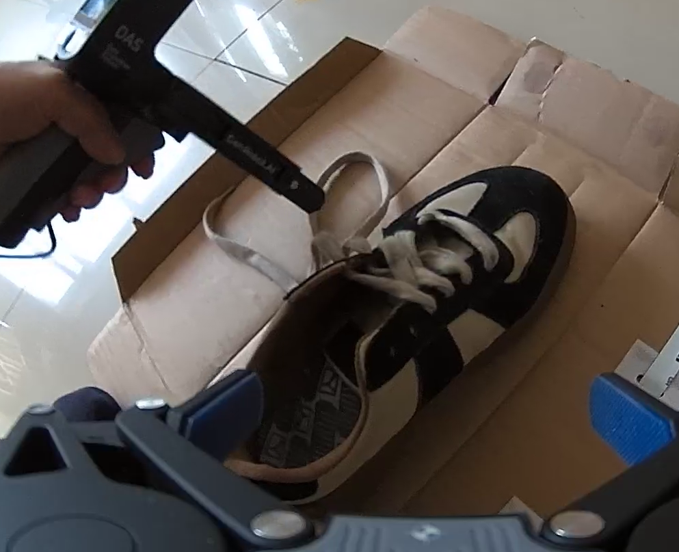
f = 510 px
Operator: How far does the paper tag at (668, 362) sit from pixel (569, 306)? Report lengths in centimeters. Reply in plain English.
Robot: The 3D distance between pixel (569, 306) and the paper tag at (668, 362) comes to 7.1 cm.
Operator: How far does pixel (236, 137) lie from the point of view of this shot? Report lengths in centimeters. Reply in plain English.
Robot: The camera is separated from pixel (236, 137) by 27.5 cm.
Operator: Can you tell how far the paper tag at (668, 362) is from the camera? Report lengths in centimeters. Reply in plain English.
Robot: The paper tag at (668, 362) has a depth from the camera of 24.5 cm.
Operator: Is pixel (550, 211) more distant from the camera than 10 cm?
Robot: yep
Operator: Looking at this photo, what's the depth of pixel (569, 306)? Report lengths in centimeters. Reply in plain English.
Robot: The range from the camera to pixel (569, 306) is 28.4 cm.
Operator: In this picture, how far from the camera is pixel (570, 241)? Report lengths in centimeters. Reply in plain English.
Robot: Measured from the camera, pixel (570, 241) is 28.0 cm away.
